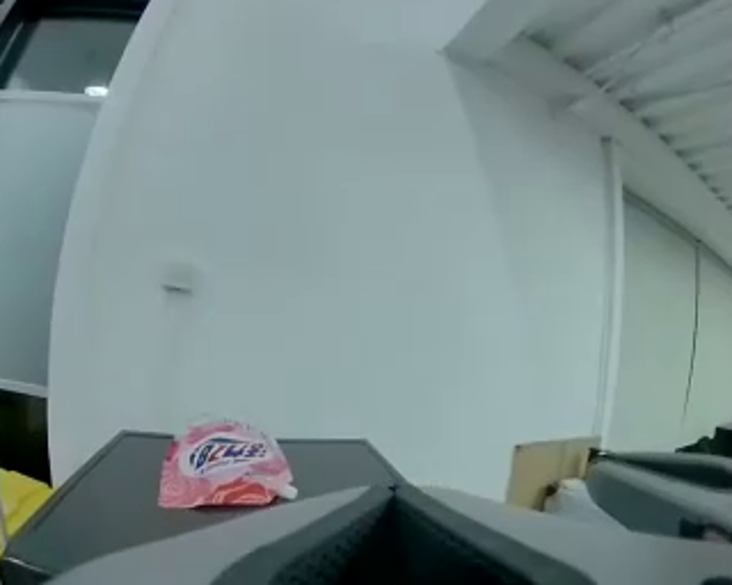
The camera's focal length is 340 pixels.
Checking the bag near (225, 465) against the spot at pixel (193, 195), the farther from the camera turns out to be the spot at pixel (193, 195).
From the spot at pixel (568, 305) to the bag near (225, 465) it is 154.3 cm.
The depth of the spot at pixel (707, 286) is 236.8 cm.
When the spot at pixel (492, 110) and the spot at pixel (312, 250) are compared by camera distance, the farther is the spot at pixel (492, 110).
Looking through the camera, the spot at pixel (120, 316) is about 92.4 cm away.
